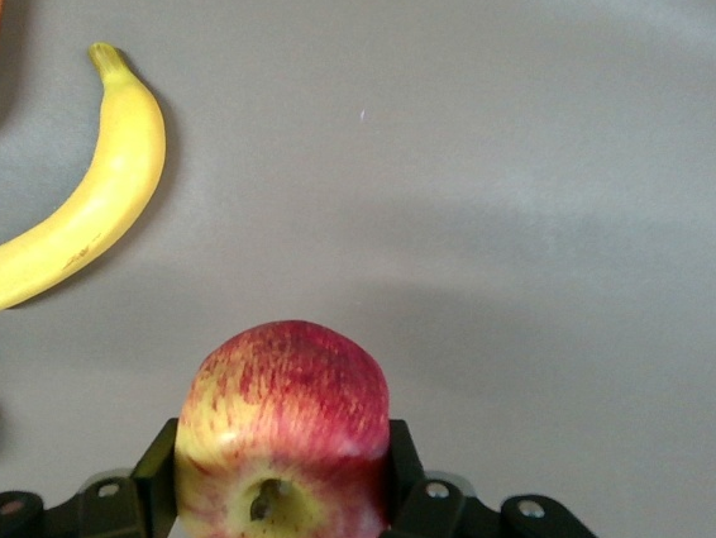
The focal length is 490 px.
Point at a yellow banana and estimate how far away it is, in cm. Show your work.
Position in the image: (6, 275)
Endpoints: (4, 308), (143, 85)
Size in pixels = √((143 - 4)² + (308 - 85)²) = 263 px
True size ≈ 16.0 cm
Depth = focal length × true size / size in pixels = 490 × 16.0 / 263 = 29.8 cm
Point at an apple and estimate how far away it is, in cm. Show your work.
Position in the image: (282, 438)
Endpoints: (176, 446), (388, 446)
Size in pixels = 388 - 176 = 212 px
True size ≈ 5.8 cm
Depth = focal length × true size / size in pixels = 490 × 5.8 / 212 = 13.4 cm
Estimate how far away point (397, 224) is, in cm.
32.7
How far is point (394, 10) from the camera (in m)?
0.307
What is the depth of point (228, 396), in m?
0.131
